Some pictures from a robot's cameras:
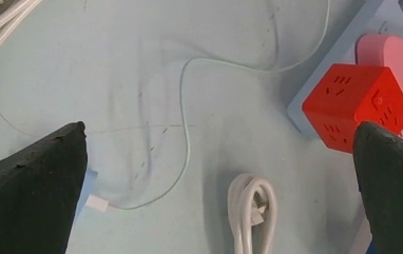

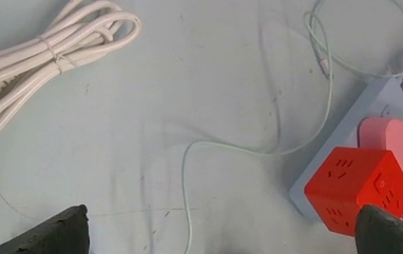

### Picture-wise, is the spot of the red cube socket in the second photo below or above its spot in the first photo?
Below

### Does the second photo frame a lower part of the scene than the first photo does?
No

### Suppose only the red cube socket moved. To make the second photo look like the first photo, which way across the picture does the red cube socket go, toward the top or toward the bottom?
Toward the top

